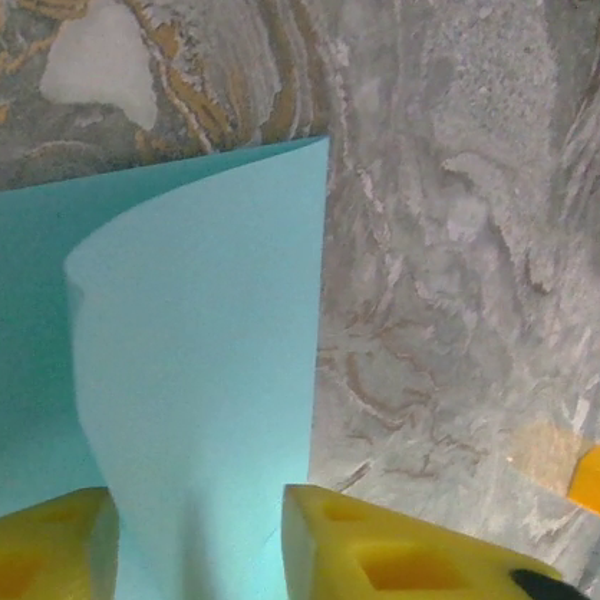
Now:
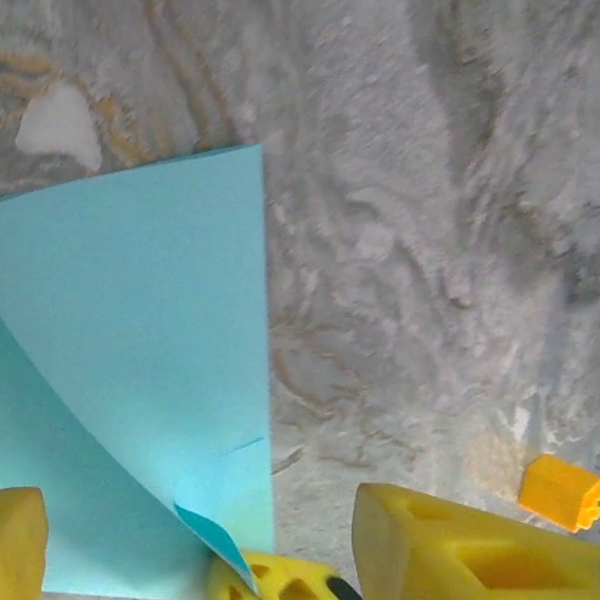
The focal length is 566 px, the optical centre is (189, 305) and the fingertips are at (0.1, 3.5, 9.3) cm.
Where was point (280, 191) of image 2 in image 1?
[370, 159]
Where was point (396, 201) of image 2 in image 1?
[493, 170]
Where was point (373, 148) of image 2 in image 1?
[476, 104]
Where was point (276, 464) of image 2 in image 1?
[340, 483]
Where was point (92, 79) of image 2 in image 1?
out of view
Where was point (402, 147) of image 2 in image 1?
[506, 102]
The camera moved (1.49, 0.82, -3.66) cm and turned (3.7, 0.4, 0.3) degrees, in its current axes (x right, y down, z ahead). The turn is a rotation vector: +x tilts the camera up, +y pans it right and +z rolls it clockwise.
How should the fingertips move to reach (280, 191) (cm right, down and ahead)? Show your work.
In image 1: (370, 159)
Lens distortion: small
Corrected for the turn = (370, 159) rotated by (-3.7, -0.4, -0.3) degrees = (362, 197)
Disparity in x = 362 - 280 = 82 px
Pixels from centre = 362 - 189 = 173 px
Depth = (focal length · move right - pixels from centre · move ahead) / disparity = (566 · 1.49 - 173 · (-3.66)) / 82 = (843.34 - (-633.18)) / 82 = 1476.52 / 82 = 18.0 cm
Right of the camera = (x - centre x) · depth / focal length = (280 - 189) · 18.0 / 566 = 2.9 cm
Down from the camera = (y - centre y) · depth / focal length = (191 - 305) · 18.0 / 566 = -3.6 cm
Offset = (right, down, depth) - fingertips = (2.9, -3.6, 18.0) - (0.1, 3.5, 9.3) = (2.8, -7.1, 8.7) cm
If I closed now, would that point be between the fingertips? no
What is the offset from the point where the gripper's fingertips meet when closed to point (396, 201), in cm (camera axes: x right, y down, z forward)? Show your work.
In image 1: (493, 170)
Lens distortion: small
Corrected for the turn = (493, 170) rotated by (-3.7, -0.4, -0.3) degrees = (483, 207)
Disparity in x = 483 - 396 = 87 px
Pixels from centre = 483 - 189 = 294 px
Depth = (focal length · move right - pixels from centre · move ahead) / disparity = (566 · 1.49 - 294 · (-3.66)) / 87 = (843.34 - (-1076.04)) / 87 = 1919.38 / 87 = 22.1 cm
Right of the camera = (x - centre x) · depth / focal length = (396 - 189) · 22.1 / 566 = 8.1 cm
Down from the camera = (y - centre y) · depth / focal length = (201 - 305) · 22.1 / 566 = -4.1 cm
Offset = (right, down, depth) - fingertips = (8.1, -4.1, 22.1) - (0.1, 3.5, 9.3) = (8.0, -7.6, 12.8) cm
If I closed now, would that point be between the fingertips? no
